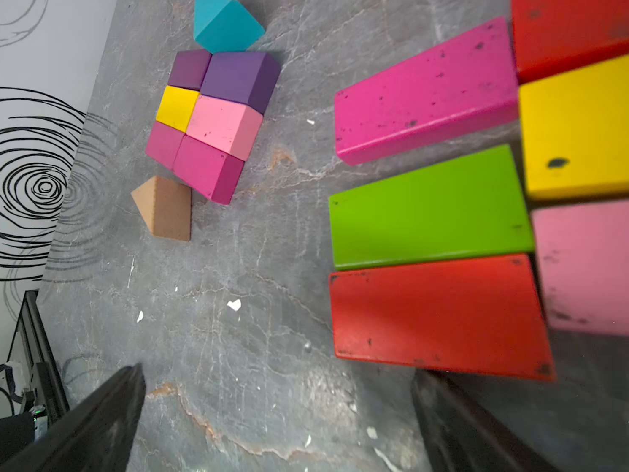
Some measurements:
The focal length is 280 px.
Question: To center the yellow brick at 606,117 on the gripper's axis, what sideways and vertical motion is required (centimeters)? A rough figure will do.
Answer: right 8 centimeters / up 8 centimeters

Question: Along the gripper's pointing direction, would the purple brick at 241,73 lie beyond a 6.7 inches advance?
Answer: no

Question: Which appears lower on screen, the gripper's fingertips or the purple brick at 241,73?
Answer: the gripper's fingertips

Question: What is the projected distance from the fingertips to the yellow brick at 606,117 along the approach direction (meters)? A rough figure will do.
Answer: around 0.01 meters

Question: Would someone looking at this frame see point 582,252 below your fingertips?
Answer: no

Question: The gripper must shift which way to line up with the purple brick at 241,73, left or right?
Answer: left

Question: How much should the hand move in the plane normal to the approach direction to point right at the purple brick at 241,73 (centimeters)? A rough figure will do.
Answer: left 3 centimeters / up 8 centimeters

